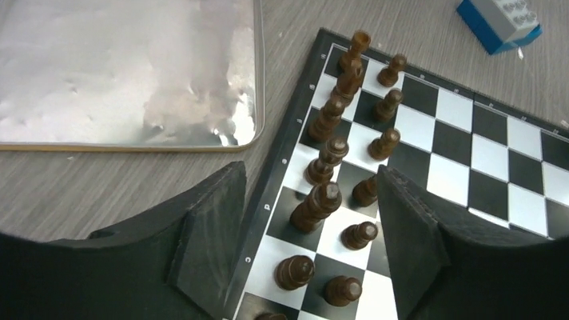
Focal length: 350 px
Is the board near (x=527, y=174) right of the gripper or left of it?
=> right
How much more forward travel do the fingers need to be level with the board in centimetres? Just the number.
=> 6
Robot, is the dark pawn near (x=322, y=202) under 1.3 cm from your finger tips? Reply YES or NO.
=> NO
